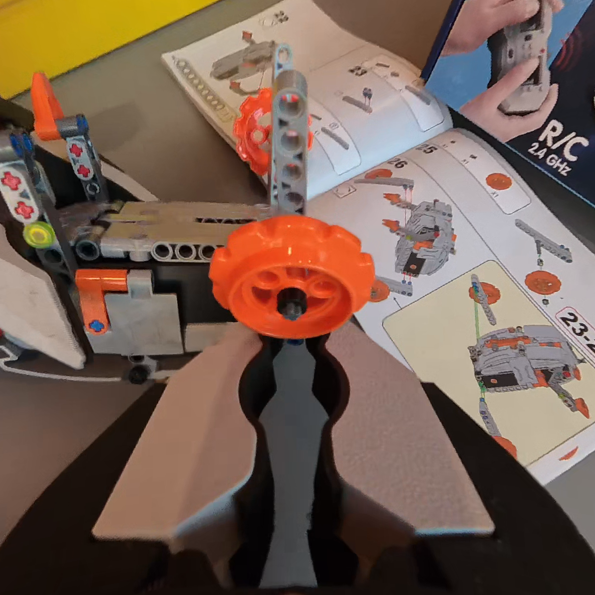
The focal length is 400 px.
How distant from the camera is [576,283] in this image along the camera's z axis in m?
0.21

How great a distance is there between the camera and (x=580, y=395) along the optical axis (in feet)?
0.59

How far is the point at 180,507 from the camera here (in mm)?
64

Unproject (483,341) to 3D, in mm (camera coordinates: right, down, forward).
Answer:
(91, 23, 195)

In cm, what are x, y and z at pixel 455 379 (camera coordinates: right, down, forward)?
(7.4, 4.1, 18.7)

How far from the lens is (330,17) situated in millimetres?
335

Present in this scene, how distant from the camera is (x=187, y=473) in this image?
0.231ft

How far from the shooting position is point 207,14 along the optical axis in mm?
351

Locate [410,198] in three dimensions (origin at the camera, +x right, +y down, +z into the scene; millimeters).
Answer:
(63, -52, 231)

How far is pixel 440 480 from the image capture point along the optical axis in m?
0.07

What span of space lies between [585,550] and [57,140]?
22.8 centimetres

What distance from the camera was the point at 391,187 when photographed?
0.24 metres

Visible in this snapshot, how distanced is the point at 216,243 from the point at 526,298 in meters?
0.16

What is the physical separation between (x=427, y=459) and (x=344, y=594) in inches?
1.25

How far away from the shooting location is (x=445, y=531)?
60 mm
